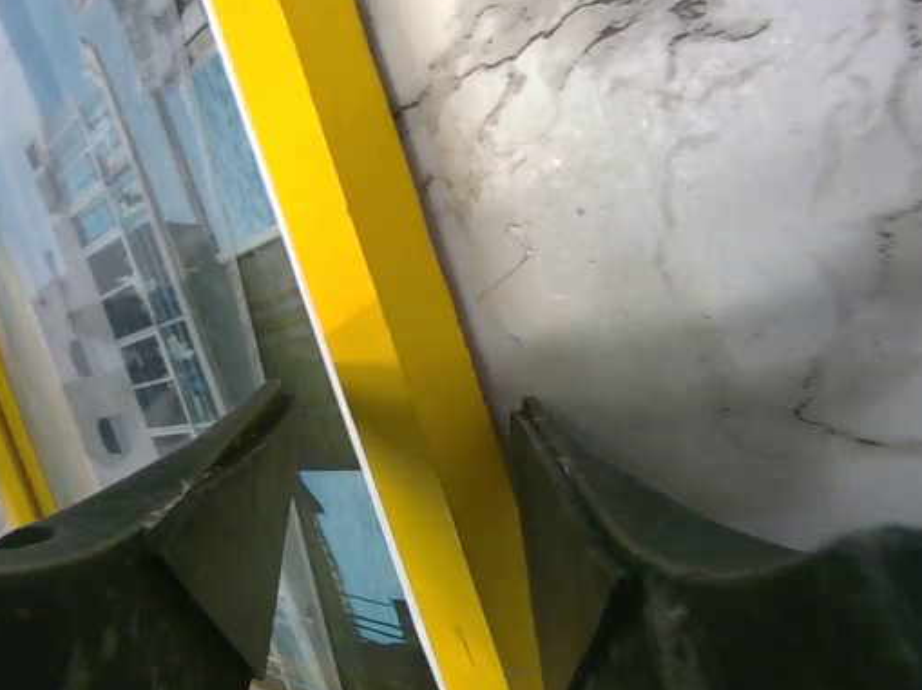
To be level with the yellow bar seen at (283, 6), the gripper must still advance 5 centimetres.
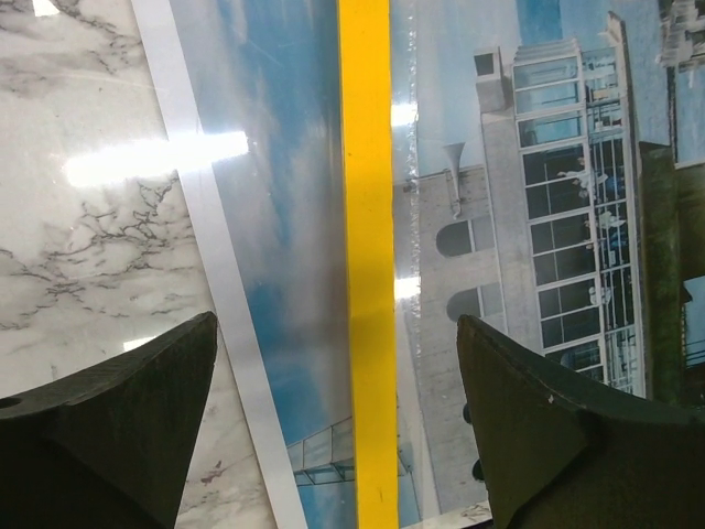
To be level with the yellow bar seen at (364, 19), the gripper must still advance 10 centimetres.
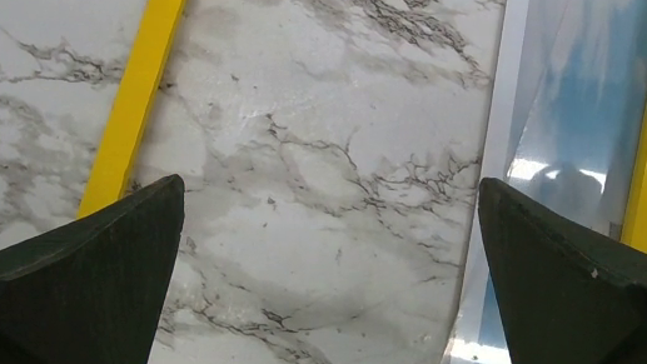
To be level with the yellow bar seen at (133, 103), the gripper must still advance 12 centimetres.
